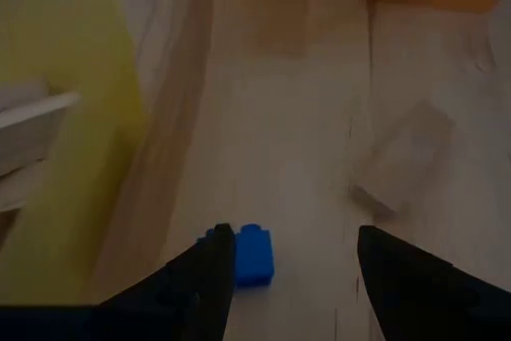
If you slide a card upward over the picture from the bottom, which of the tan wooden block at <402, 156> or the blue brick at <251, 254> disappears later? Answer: The tan wooden block.
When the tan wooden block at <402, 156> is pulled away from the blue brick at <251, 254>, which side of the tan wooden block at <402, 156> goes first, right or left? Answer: Right.
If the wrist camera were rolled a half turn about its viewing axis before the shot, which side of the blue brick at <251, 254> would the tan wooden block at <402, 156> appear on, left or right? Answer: Left.
